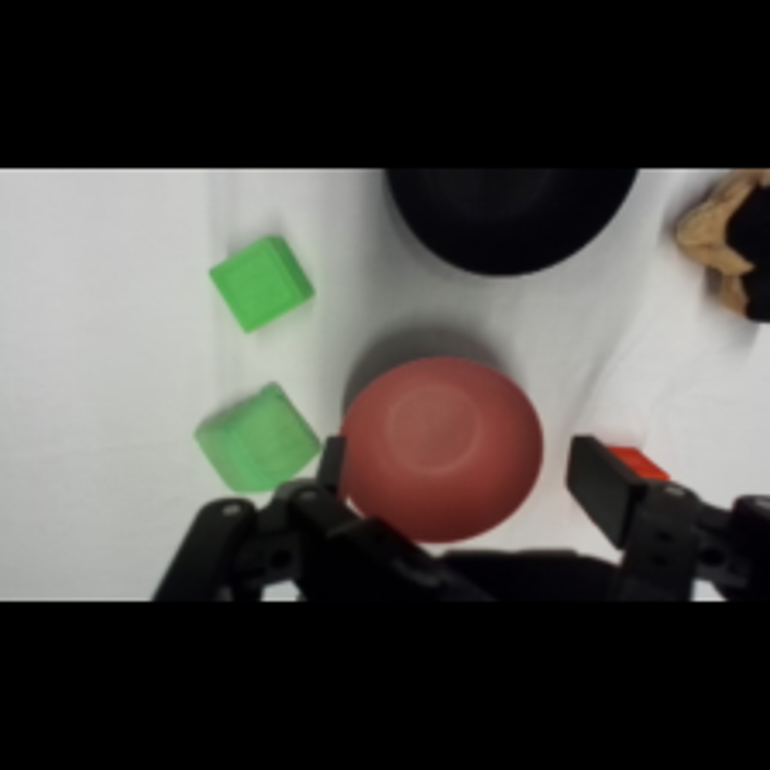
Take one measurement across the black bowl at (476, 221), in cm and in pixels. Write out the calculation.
Actual size ≈ 14.2 cm
Edges: (407, 221), (610, 221)
Size in pixels = 610 − 407 = 203 px
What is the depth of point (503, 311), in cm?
37.2
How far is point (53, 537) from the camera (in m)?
0.450
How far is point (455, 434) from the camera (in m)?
0.405
